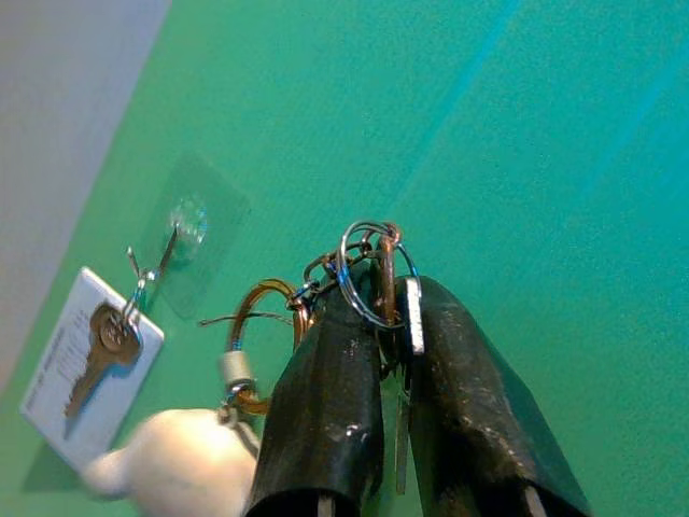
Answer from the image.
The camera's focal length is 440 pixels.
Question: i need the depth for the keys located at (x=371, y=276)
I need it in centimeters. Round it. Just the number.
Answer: 9

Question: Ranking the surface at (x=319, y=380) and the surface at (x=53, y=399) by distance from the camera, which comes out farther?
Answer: surface at (x=53, y=399)

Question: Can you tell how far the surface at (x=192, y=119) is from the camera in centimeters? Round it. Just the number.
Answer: 18

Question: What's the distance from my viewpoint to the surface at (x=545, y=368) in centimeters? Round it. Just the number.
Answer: 10

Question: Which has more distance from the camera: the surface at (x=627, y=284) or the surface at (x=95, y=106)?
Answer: surface at (x=95, y=106)

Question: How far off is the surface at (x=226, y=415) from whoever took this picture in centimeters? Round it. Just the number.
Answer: 11

